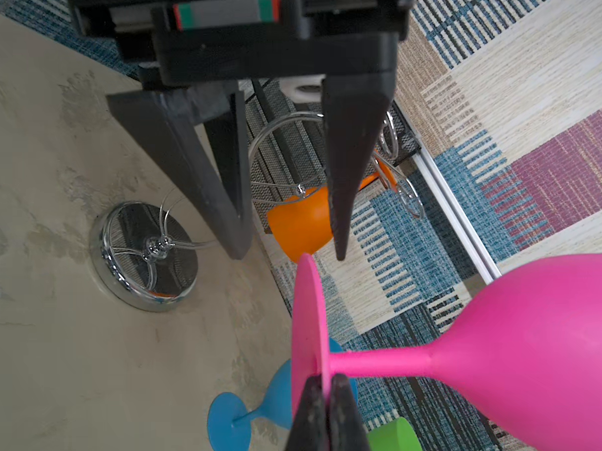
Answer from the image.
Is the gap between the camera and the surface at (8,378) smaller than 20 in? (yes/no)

Yes

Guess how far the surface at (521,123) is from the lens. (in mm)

The camera is 561 mm from the surface at (521,123).

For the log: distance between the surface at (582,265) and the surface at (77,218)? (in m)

It's about 0.467 m.

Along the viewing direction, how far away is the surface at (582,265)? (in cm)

Roughly 12.2 cm from the viewpoint.

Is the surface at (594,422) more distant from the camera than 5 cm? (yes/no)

Yes

